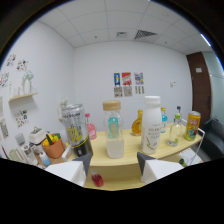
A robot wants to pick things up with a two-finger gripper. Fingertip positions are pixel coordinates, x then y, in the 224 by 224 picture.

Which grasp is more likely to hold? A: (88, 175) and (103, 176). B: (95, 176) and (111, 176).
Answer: A

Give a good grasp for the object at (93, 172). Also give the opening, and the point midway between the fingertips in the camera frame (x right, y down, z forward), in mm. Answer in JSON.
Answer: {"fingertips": [[90, 177], [101, 174]], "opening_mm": 40, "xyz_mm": [-57, 222, 242]}

